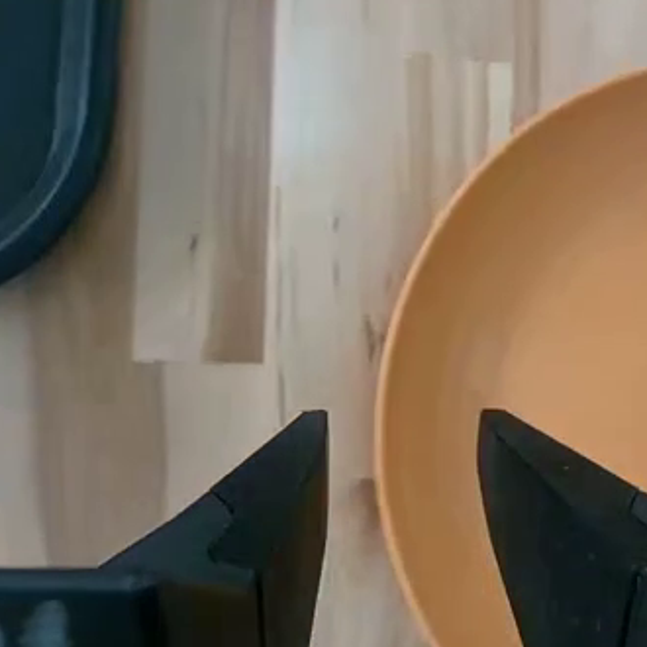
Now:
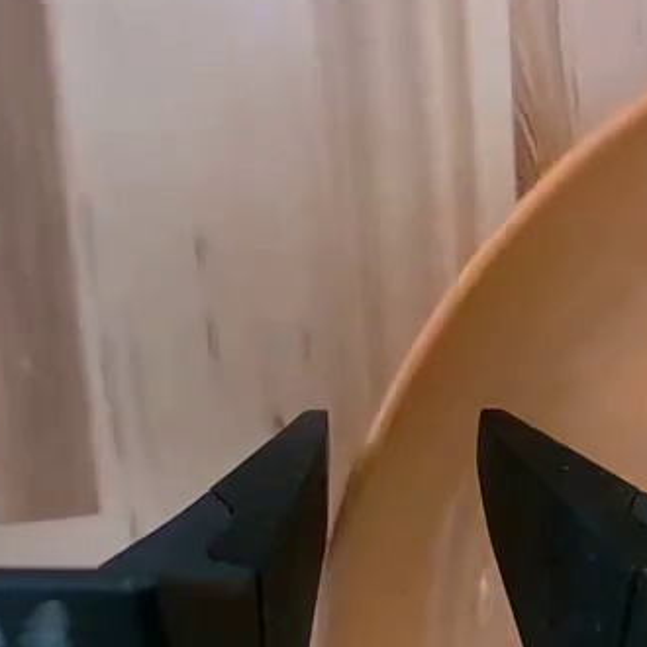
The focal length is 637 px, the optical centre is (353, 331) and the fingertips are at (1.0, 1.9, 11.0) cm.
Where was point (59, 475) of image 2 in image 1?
[244, 337]
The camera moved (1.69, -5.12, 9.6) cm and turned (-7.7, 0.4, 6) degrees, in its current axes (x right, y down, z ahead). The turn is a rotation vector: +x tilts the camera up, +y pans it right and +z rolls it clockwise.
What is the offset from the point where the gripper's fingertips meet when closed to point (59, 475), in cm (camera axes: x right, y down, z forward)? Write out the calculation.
Match in image 1: (244, 337)
Lens distortion: small
With the camera's turn undone = (244, 337) rotated by (7.7, -0.4, -6) degrees = (235, 263)
Parallax in y = 263 − 475 = -212 px
Pixels from centre = 263 − 331 = -68 px
Depth = (focal length × move down − pixels from centre × move ahead) / parallax = (637 × (-5.12) − (-68) × 9.6) / (-212) = (-3261.44 − (-652.8)) / (-212) = -2608.64 / (-212) = 12.3 cm
Right of the camera = (x − centre x) × depth / focal length = (59 − 353) × 12.3 / 637 = -5.7 cm
Down from the camera = (y − centre y) × depth / focal length = (475 − 331) × 12.3 / 637 = 2.8 cm
From the fingertips = (right, down, depth) − fingertips = (-5.7, 2.8, 12.3) − (1.0, 1.9, 11.0) = (-6.7, 0.9, 1.3) cm
Between the fingers? no
